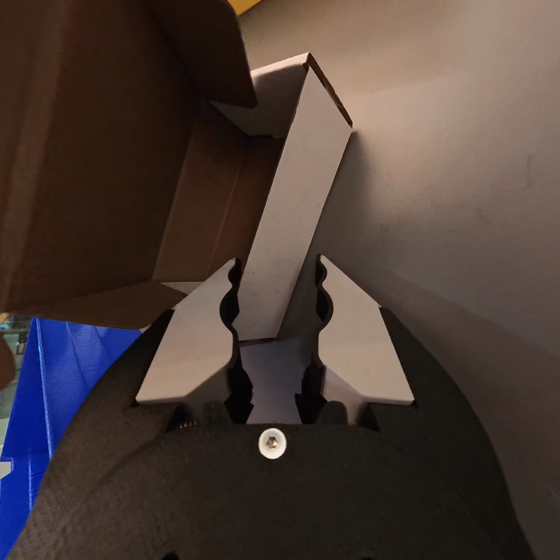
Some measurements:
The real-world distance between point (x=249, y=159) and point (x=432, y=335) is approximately 185 mm.
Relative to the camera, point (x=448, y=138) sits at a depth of 117 mm.
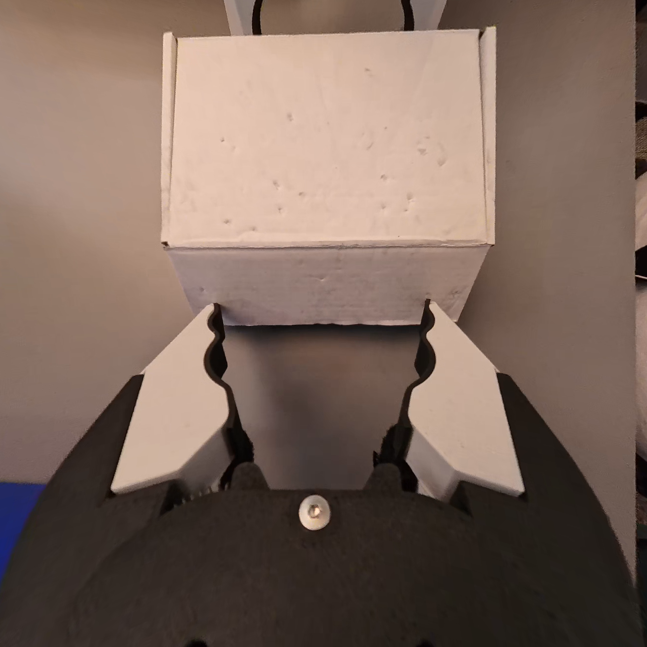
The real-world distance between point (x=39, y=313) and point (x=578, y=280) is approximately 355 mm.
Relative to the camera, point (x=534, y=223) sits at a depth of 179 mm.
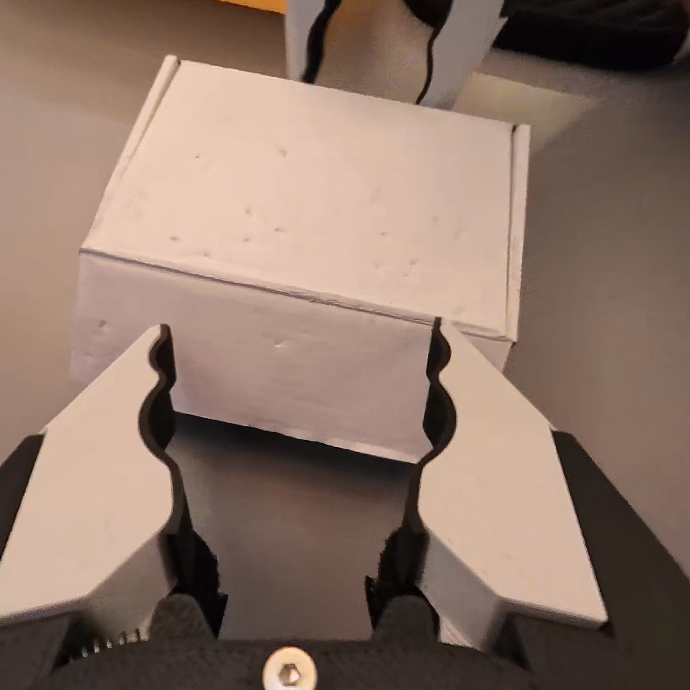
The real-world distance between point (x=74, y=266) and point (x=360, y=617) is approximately 199 mm.
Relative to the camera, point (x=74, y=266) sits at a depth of 207 mm.
